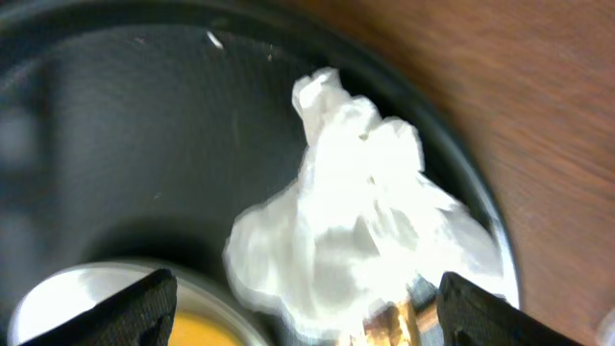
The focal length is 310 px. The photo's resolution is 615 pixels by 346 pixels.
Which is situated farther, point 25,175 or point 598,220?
point 25,175

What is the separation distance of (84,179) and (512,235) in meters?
0.239

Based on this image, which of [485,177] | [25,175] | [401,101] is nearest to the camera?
[401,101]

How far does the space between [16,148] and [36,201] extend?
0.033m

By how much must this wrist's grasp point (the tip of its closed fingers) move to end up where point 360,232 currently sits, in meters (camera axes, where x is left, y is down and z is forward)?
(-0.023, -0.011, 0.030)

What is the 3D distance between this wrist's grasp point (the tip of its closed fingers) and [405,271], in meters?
0.054

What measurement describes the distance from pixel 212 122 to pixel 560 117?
16.3 centimetres

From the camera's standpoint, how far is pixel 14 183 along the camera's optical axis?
0.186 meters

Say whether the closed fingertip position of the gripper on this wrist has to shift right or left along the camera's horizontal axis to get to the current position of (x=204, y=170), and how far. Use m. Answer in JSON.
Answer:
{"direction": "left", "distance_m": 0.054}

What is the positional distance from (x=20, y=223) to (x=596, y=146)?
0.322 metres

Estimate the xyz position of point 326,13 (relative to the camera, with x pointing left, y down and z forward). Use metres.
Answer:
(-0.010, -0.070, 0.138)

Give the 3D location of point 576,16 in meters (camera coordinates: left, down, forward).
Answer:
(-0.111, -0.064, 0.127)

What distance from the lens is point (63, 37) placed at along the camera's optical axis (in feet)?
0.479

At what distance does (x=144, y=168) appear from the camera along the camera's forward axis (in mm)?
171

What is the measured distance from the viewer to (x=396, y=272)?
12.6cm

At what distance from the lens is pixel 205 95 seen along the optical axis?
15.2 cm

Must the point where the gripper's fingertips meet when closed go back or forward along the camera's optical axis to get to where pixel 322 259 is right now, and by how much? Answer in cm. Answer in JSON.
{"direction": "forward", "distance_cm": 2.7}

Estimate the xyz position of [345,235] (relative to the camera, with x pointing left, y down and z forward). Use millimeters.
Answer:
(-16, 25, 124)

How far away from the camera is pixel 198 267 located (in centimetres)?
19.0

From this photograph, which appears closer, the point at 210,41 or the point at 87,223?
the point at 210,41

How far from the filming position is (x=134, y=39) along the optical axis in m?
0.146

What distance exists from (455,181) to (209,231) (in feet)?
0.433

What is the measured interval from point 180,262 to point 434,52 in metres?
0.180

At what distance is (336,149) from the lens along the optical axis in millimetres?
122

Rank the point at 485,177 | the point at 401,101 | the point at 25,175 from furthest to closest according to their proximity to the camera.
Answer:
the point at 25,175, the point at 485,177, the point at 401,101

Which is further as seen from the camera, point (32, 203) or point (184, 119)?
point (32, 203)

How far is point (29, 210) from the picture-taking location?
191 mm
